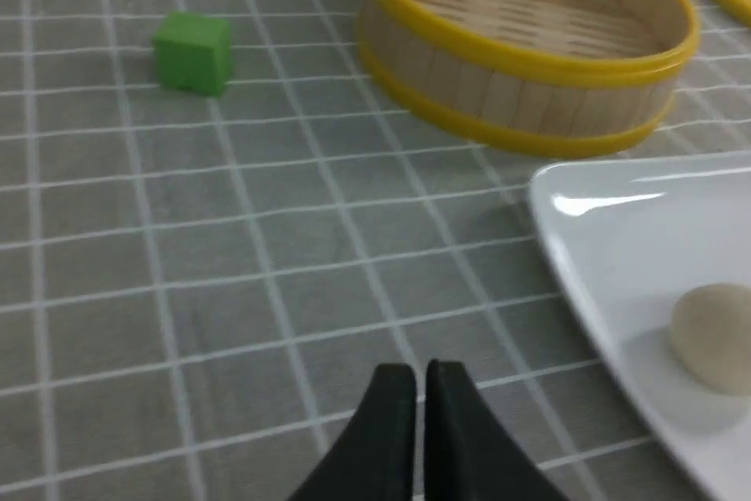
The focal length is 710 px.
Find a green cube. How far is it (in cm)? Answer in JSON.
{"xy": [192, 35], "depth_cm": 39.6}
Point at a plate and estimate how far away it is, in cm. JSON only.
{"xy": [660, 226], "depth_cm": 38.9}
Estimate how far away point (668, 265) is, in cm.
36.8
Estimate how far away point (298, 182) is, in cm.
37.6
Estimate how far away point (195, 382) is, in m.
0.280
